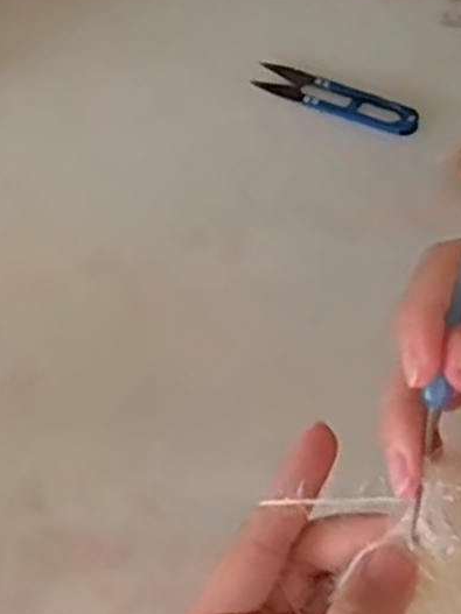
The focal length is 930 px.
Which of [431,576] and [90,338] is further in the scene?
[90,338]

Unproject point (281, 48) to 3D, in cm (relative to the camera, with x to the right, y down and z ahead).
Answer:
(3.1, -15.8, 55.6)

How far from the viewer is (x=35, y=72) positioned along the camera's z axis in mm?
559

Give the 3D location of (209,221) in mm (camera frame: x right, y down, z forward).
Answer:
(-11, -47, 506)

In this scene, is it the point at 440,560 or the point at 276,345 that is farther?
the point at 276,345

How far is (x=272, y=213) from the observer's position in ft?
1.666

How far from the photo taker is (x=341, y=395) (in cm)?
44.9

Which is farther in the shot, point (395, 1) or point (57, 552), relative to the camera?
point (395, 1)

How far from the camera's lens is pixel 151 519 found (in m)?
0.444

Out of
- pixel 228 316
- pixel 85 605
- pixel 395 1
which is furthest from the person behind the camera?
pixel 395 1

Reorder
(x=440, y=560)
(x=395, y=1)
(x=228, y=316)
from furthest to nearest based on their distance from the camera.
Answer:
(x=395, y=1), (x=228, y=316), (x=440, y=560)

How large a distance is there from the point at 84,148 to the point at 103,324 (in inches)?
4.41

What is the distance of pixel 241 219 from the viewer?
506mm

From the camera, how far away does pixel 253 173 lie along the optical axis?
519 mm

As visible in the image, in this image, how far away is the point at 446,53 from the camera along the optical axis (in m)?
0.551

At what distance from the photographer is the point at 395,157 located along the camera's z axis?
513 mm

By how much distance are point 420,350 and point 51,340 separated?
0.848 feet

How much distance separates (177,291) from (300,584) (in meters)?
0.214

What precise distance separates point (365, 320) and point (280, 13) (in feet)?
0.712

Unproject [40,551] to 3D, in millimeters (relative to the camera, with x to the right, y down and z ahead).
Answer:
(-87, 112, 446)

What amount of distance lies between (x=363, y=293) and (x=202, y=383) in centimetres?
9.4

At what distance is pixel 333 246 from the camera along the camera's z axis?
0.494 m

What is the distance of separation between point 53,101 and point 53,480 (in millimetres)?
223
